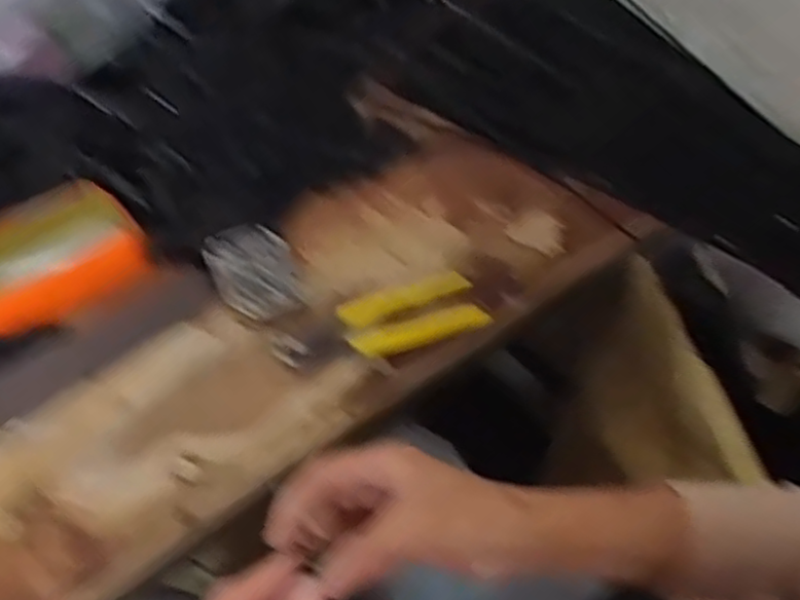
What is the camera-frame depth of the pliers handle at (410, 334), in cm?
60.8
